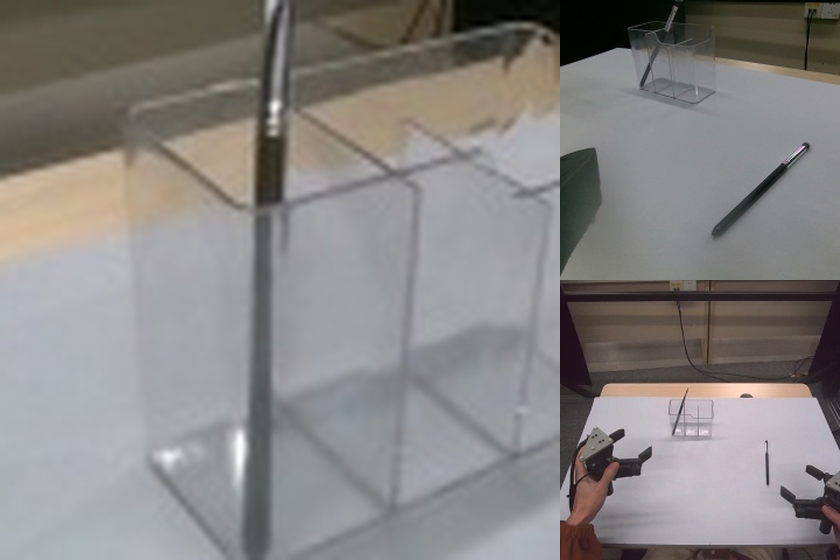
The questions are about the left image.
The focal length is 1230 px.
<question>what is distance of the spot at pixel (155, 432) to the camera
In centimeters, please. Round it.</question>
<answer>32 centimeters</answer>
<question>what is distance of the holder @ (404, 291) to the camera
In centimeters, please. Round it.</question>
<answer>28 centimeters</answer>
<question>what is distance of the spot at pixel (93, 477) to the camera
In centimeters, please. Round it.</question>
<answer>33 centimeters</answer>
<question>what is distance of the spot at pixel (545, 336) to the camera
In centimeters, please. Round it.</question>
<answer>31 centimeters</answer>
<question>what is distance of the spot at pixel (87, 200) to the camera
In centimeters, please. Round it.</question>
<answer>51 centimeters</answer>
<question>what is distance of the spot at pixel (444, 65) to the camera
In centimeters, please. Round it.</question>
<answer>33 centimeters</answer>
